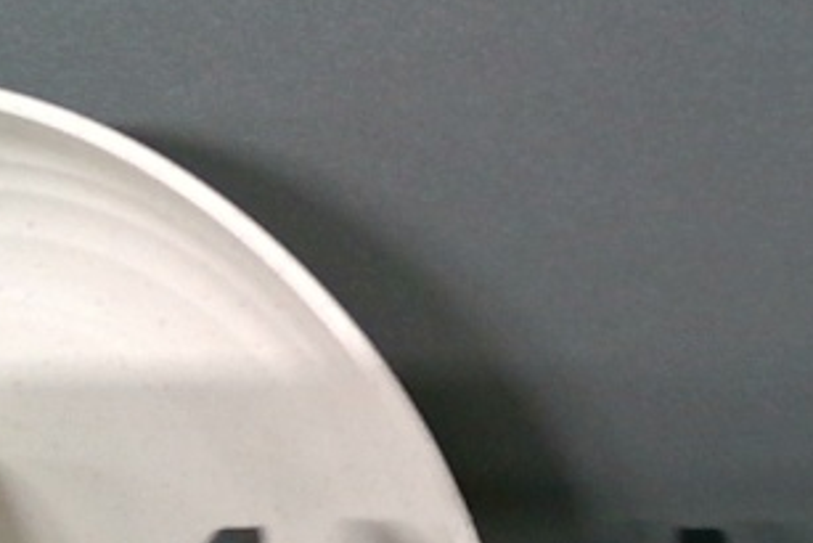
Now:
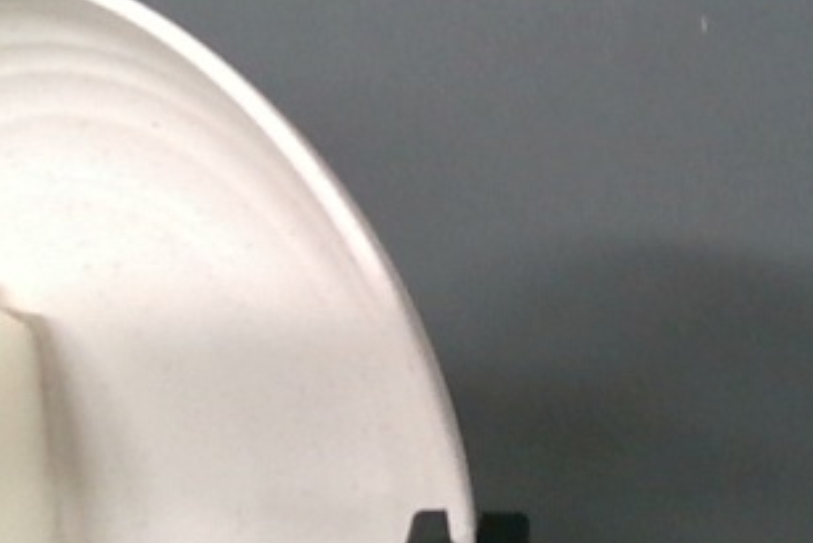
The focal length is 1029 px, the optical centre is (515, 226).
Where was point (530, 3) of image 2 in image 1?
out of view
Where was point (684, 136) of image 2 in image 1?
out of view
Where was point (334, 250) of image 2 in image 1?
moved
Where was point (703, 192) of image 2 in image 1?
out of view
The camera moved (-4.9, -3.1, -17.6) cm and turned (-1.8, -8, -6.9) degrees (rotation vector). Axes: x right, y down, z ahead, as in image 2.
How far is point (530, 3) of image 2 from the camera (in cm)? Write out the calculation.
In image 1: out of view, so can't triangulate
Depth by eye ≈ 34.7 cm
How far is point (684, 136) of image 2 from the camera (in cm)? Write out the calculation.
In image 1: out of view, so can't triangulate
Depth by eye ≈ 33.6 cm
